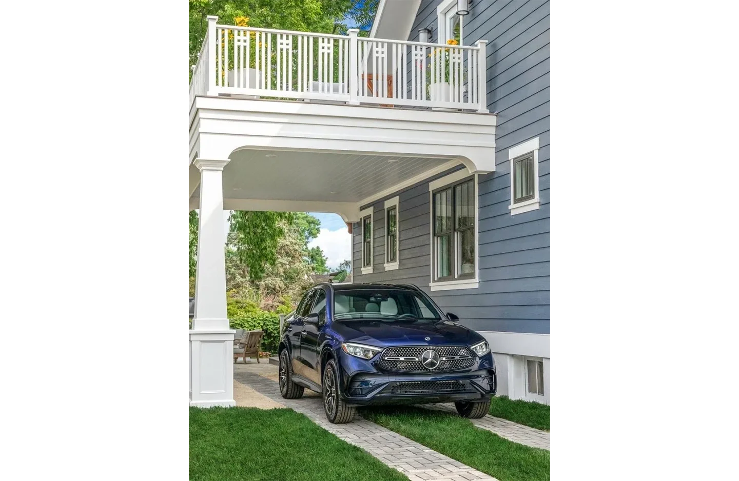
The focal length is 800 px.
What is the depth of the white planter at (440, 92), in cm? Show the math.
Edges: (428, 92), (451, 92)
Physical size ≈ 33.1 cm
Size in the image = 451 - 428 = 23 px
Distance from the camera = focal length * physical size / size in the image = 800 * 33.1 / 23 = 1151.3 cm
